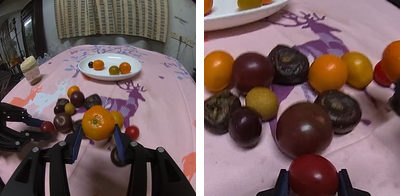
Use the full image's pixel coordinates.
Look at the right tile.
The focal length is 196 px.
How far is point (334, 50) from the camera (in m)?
0.237
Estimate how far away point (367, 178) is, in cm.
14.6
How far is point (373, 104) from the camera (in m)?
0.199
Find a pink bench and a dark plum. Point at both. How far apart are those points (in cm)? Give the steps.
Pink bench: at (395, 172), depth ≈ 15.4 cm
Dark plum: at (304, 130), depth ≈ 12.2 cm
Offset across the image ≈ 8.4 cm
Depth offset = 15.4 - 12.2 = 3.2 cm
Total distance = sqrt(offset across the image^2 + depth offset^2) = sqrt(8.4^2 + 3.2^2) = 9.0 cm
